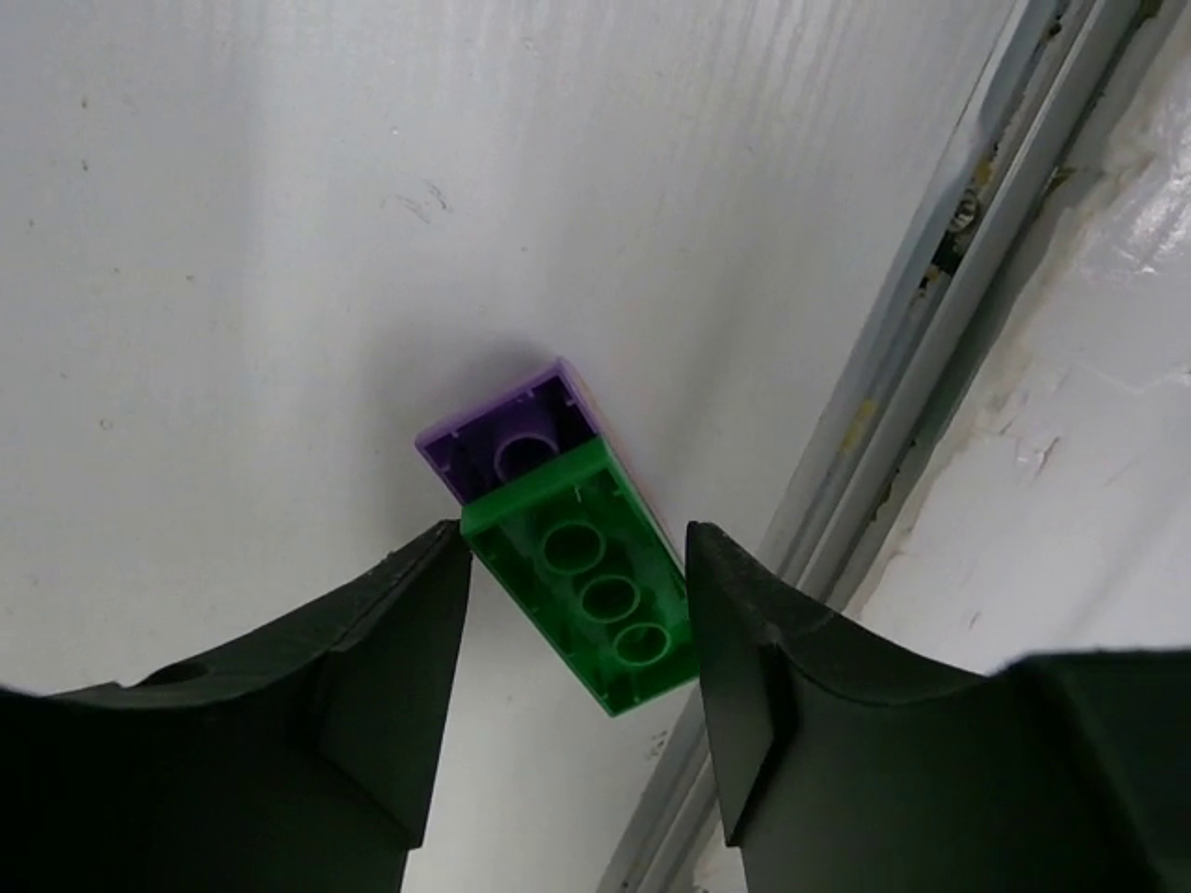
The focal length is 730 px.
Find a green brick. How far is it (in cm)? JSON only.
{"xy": [581, 579], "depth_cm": 14.7}
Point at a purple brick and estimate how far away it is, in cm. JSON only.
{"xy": [507, 438], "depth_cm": 13.7}
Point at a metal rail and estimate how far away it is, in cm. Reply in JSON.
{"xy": [931, 335], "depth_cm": 17.5}
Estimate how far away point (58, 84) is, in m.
0.117
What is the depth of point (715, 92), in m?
0.133
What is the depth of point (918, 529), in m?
0.192
